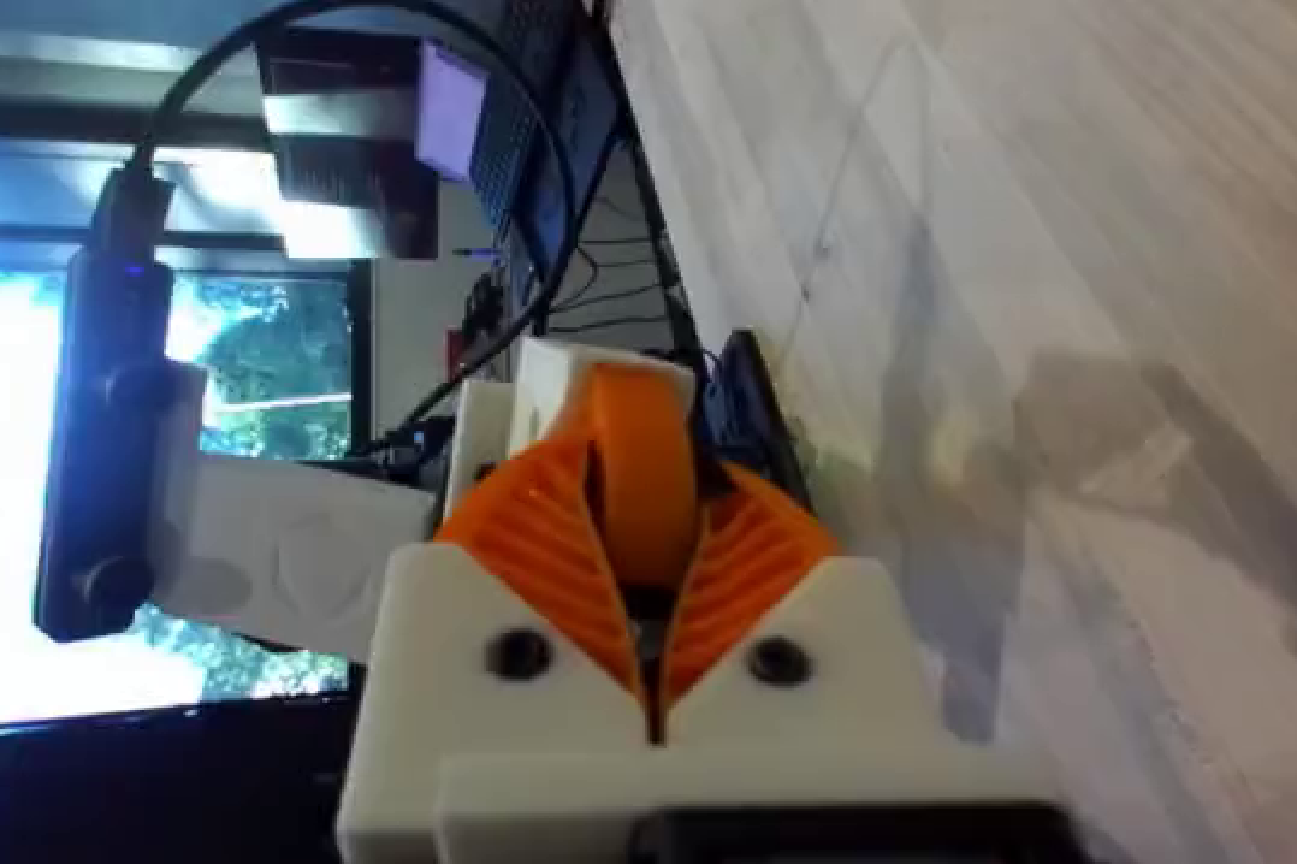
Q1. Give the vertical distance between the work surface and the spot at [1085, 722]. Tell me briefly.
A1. Relative to the work surface, the height of the spot at [1085, 722] is 0mm.

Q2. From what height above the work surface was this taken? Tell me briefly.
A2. The lens's height over the work surface is 207mm.

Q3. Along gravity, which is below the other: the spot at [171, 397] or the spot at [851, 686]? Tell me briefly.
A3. The one that's lower is the spot at [851, 686].

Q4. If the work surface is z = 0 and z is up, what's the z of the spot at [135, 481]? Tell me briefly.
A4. The spot at [135, 481] is 282mm above the work surface.

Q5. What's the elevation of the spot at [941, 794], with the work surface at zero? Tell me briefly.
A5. Measured up from the work surface, the spot at [941, 794] is at 153mm.

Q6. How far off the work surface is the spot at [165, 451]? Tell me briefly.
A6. Measured up from the work surface, the spot at [165, 451] is at 274mm.

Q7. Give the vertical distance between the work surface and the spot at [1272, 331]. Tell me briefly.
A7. The spot at [1272, 331] is 0mm above the work surface.

